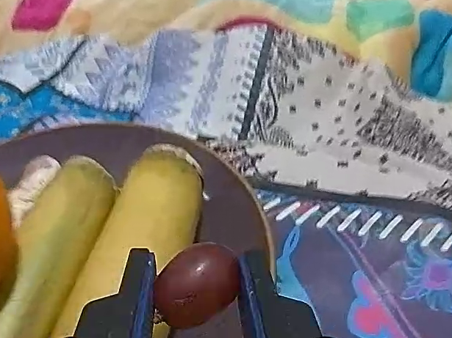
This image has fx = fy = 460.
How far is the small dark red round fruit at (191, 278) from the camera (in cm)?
11.8
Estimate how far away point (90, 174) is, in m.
0.191
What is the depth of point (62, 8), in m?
0.534
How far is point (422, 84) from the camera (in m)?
0.403
